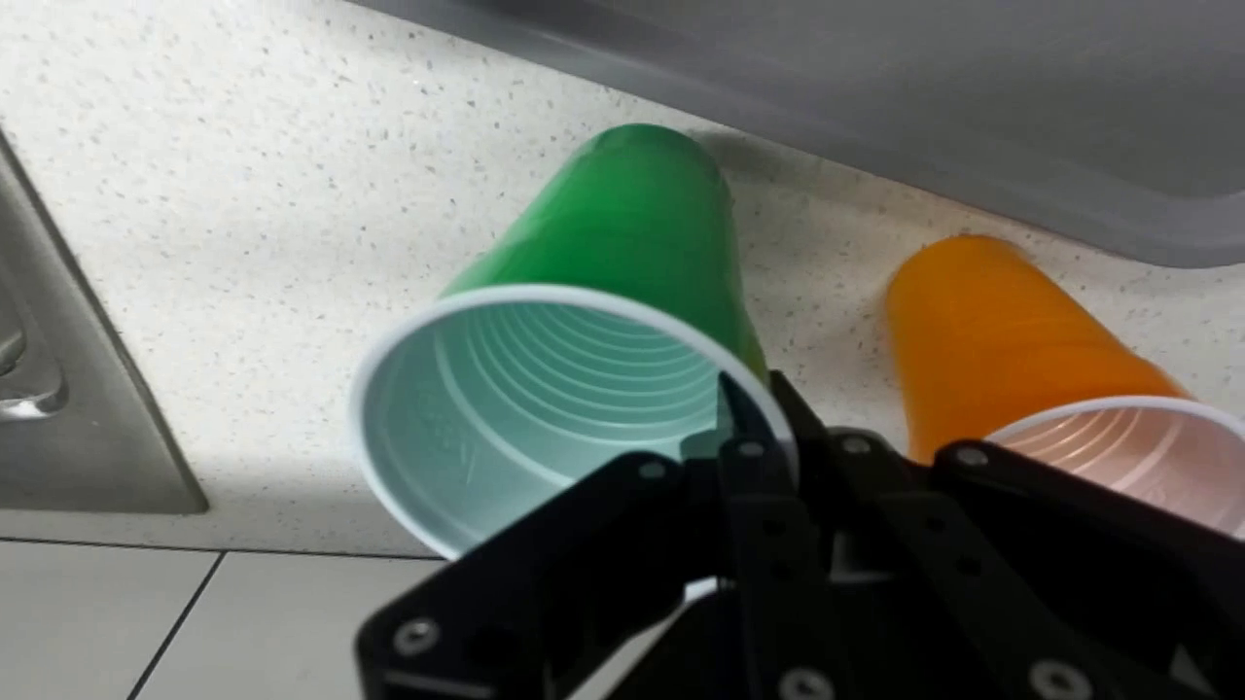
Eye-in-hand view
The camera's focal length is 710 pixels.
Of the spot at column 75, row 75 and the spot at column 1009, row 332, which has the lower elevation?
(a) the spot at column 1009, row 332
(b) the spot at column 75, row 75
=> (b) the spot at column 75, row 75
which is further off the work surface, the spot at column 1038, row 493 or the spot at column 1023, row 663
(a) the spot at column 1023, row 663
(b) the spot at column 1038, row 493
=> (a) the spot at column 1023, row 663
